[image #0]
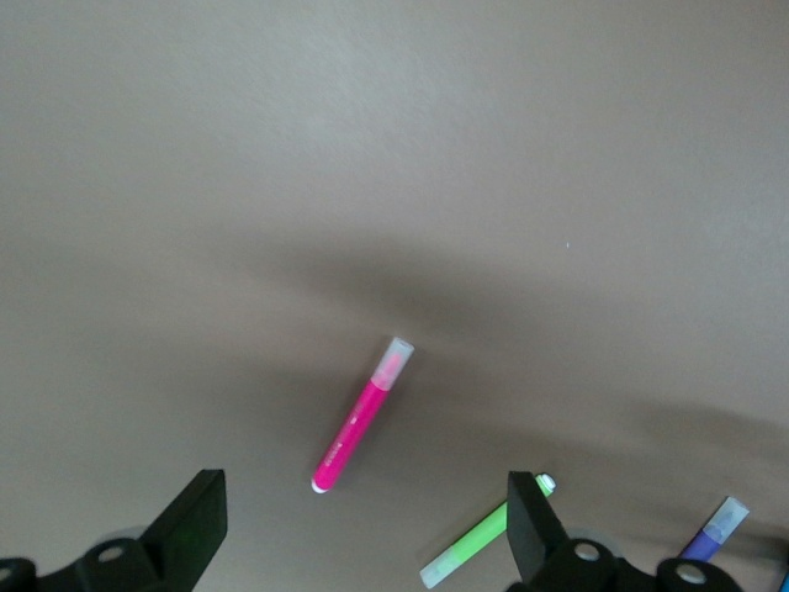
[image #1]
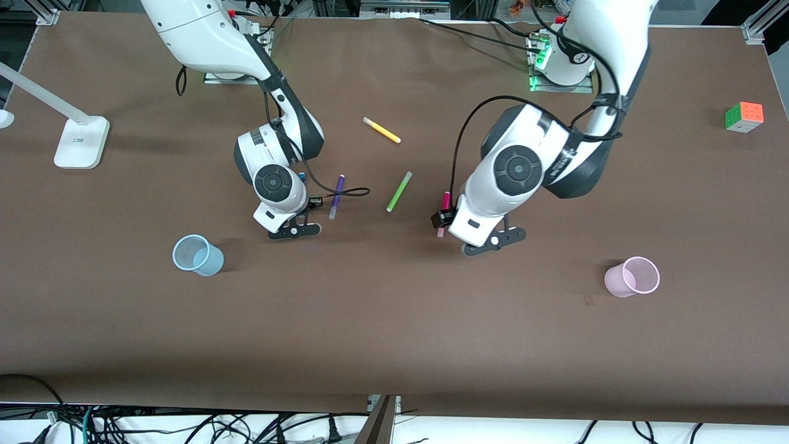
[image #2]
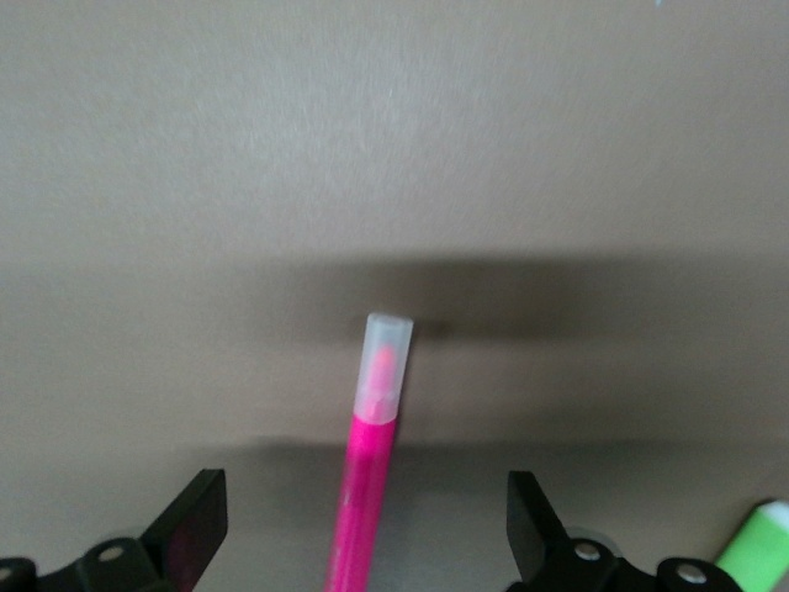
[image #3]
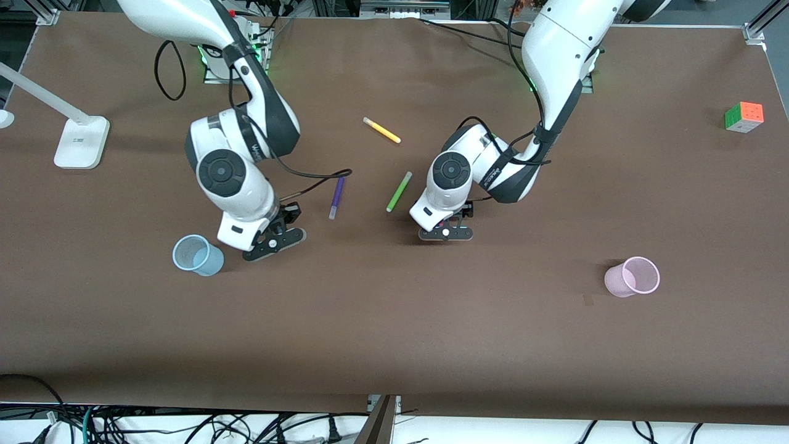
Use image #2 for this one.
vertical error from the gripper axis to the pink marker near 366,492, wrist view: 0.5 cm down
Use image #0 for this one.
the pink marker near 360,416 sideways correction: 1.6 cm to the left
